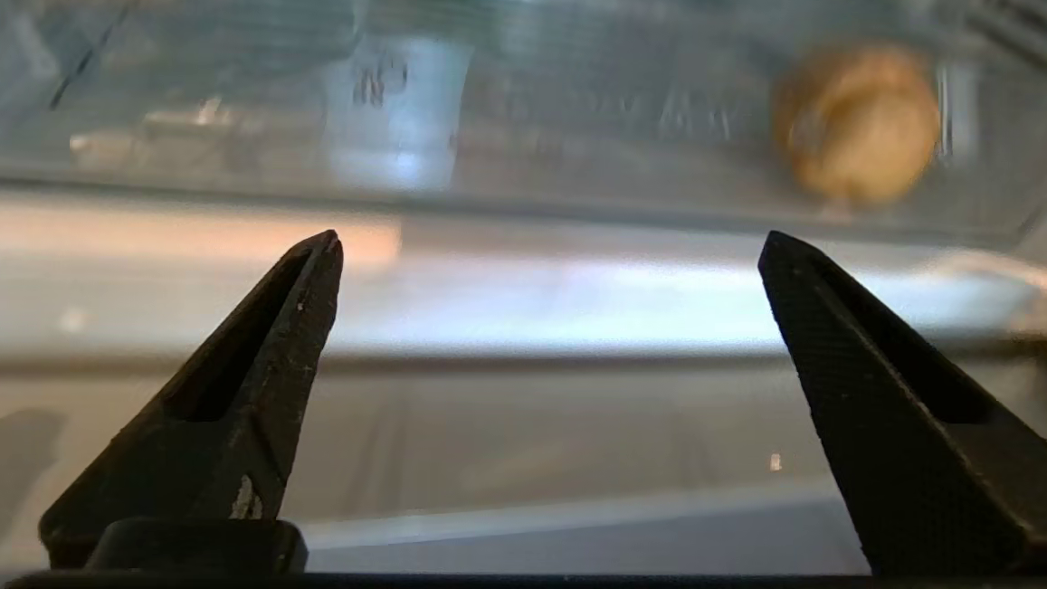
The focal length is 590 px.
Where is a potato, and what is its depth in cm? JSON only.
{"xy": [856, 122], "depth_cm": 24.5}
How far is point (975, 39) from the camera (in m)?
0.245
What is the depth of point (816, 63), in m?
0.235
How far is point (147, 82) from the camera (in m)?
0.175
